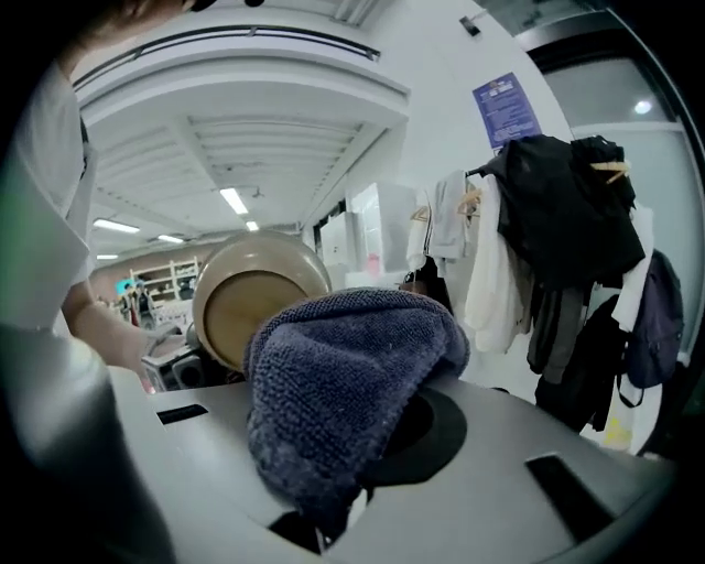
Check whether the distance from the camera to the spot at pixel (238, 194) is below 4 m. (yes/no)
Yes
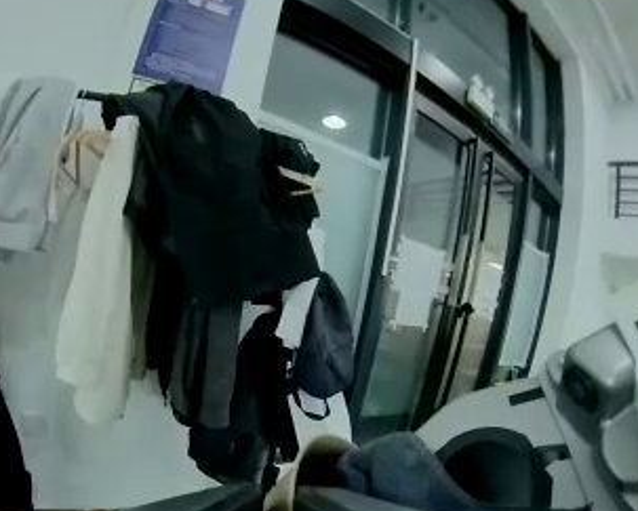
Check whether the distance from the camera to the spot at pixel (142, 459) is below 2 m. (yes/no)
Yes
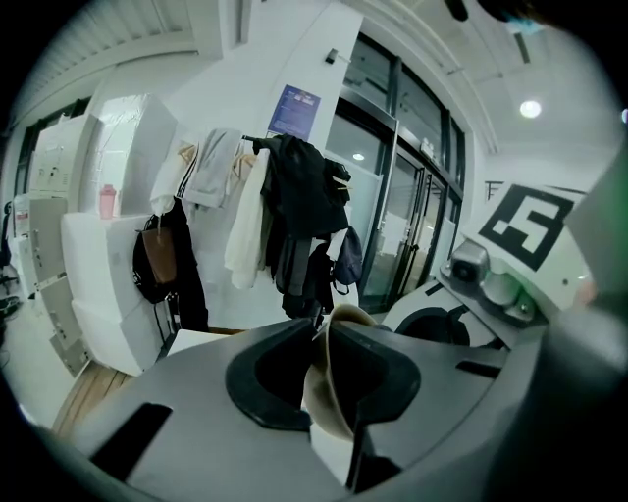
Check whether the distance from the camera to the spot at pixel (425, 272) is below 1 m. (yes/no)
No
